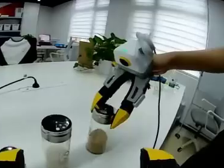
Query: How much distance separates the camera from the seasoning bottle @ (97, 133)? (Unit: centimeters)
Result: 27.0 cm
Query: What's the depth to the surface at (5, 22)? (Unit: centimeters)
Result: 297.3 cm
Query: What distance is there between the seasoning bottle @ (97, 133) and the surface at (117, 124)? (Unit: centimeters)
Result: 5.3 cm
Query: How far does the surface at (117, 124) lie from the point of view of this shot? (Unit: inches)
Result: 10.0 in
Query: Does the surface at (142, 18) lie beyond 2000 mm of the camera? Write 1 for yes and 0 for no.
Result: 1
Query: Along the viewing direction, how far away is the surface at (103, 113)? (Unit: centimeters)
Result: 26.8 cm
